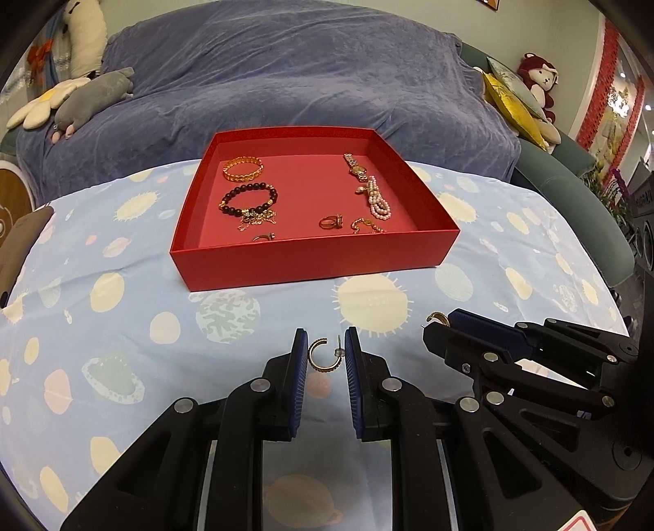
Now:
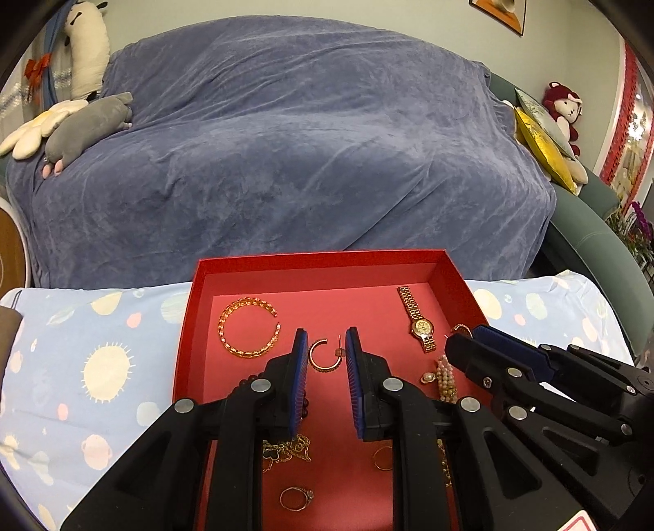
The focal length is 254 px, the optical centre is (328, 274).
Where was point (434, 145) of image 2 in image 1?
[398, 98]
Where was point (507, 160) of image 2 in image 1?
[471, 113]
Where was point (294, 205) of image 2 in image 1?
hidden
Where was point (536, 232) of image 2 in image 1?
[501, 174]
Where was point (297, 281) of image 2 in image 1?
[276, 147]
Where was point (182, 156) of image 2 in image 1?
[185, 109]
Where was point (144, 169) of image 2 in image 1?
[153, 121]
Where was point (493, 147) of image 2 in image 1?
[458, 103]
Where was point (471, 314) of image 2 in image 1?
[390, 156]
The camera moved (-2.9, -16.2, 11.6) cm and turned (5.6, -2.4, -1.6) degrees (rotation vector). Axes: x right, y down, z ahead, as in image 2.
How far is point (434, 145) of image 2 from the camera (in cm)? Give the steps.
Match in image 1: (398, 98)
Lens distortion: too large to triangulate
Depth by eye ≈ 68.5 cm
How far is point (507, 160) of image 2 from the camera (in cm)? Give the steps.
Match in image 1: (471, 113)
Lens distortion: too large to triangulate
Depth by eye ≈ 75.7 cm
